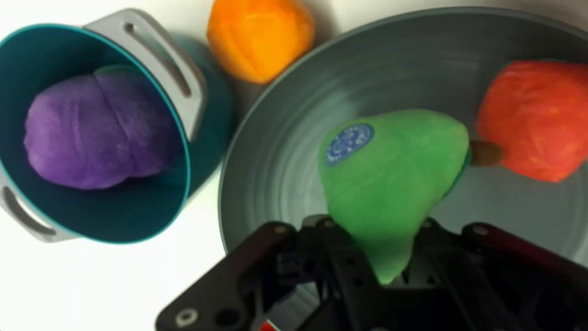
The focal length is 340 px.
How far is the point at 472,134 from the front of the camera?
196mm

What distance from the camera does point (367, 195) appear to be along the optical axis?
0.128 metres

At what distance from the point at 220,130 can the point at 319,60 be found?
0.065 metres

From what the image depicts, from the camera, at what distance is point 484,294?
0.273 ft

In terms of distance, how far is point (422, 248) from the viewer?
11.9 cm

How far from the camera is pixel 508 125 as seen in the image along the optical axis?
15.1 cm

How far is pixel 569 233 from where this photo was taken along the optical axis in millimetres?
203

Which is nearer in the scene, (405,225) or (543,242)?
(405,225)

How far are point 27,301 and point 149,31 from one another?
38.3 centimetres

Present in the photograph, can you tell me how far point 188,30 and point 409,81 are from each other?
14.0 cm

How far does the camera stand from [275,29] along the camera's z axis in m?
0.162

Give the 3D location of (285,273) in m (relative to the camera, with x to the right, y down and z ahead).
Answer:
(-0.004, 0.038, 0.119)

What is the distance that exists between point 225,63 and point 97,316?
316mm

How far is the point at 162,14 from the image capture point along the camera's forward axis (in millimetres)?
213

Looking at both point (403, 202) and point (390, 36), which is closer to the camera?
point (403, 202)

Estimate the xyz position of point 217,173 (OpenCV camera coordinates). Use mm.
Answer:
(-57, 5, 246)

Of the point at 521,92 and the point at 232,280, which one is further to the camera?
the point at 521,92

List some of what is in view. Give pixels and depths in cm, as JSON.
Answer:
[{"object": "purple plush toy", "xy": [97, 134], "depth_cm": 17.7}, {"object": "green pear plush toy", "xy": [391, 152], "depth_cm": 12.9}, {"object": "teal-blue pot", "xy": [124, 211], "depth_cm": 20.8}, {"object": "grey plate", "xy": [271, 179], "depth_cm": 23.2}]
